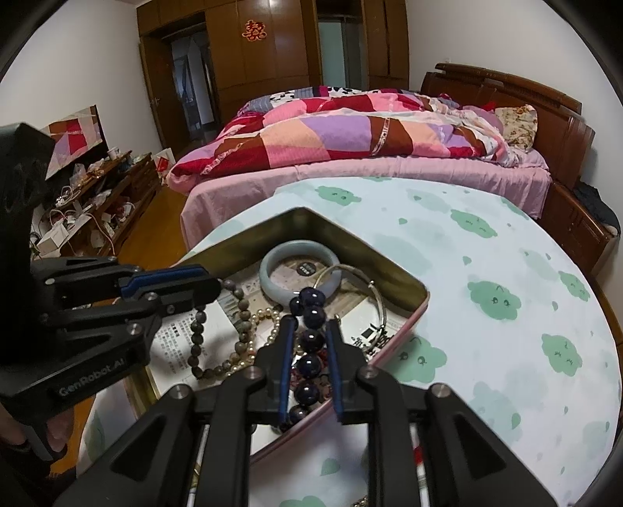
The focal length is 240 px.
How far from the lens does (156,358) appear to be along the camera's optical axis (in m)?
0.151

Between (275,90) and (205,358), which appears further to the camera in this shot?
(275,90)

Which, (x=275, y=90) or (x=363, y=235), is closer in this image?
(x=363, y=235)

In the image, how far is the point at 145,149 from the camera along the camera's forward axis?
208.6cm

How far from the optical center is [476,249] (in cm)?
22.0

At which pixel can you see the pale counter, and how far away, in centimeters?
(506, 273), 19.1 centimeters

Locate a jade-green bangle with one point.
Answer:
(300,268)

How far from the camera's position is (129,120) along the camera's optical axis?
5.568 ft

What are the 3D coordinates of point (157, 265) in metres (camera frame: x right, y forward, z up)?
(-0.833, 1.177, 0.008)

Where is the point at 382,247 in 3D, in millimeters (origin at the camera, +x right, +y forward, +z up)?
(81, 239, 20)

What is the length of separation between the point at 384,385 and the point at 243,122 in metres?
1.392

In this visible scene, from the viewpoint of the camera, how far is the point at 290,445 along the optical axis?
0.392ft

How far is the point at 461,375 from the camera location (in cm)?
13.7

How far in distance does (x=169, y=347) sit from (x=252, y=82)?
3.220 metres

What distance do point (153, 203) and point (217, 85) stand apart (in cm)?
180.9

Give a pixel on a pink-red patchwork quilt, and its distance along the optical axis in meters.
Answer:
(350, 136), 0.742 meters

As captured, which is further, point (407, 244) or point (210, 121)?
point (210, 121)

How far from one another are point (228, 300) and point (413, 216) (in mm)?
231

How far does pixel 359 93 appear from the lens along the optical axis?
163.8 cm

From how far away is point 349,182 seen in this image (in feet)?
1.091
